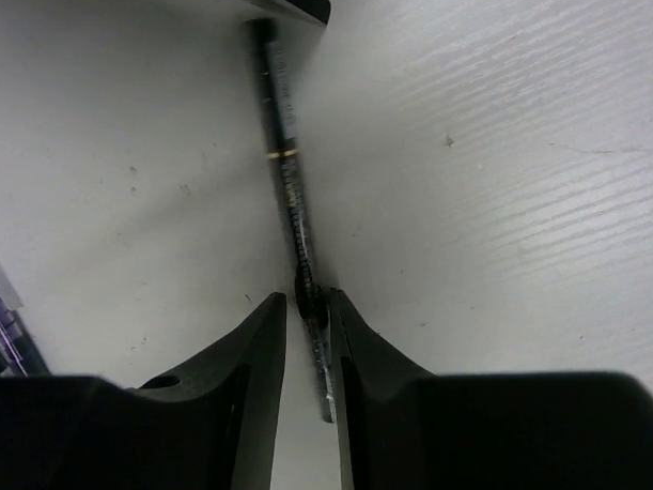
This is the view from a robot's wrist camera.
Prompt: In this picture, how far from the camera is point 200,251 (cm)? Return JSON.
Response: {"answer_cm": 15.1}

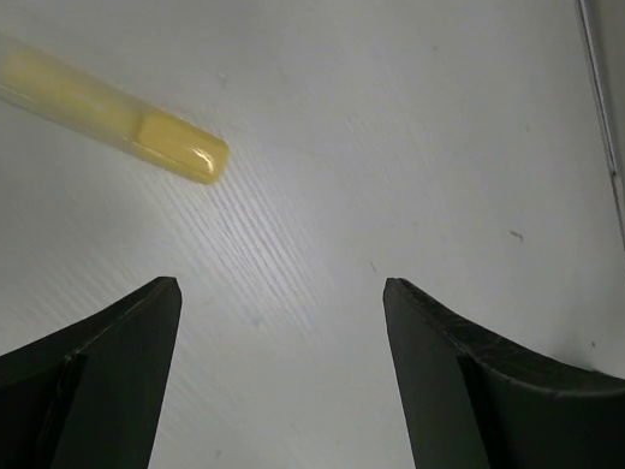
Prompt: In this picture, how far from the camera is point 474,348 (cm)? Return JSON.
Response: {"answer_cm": 8.8}

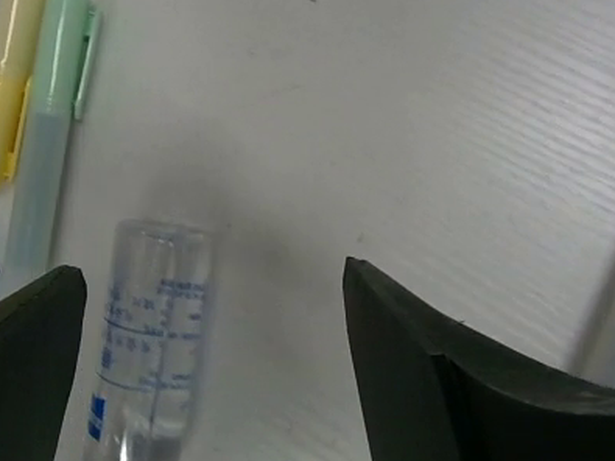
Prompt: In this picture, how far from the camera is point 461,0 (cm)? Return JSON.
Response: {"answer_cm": 19.3}

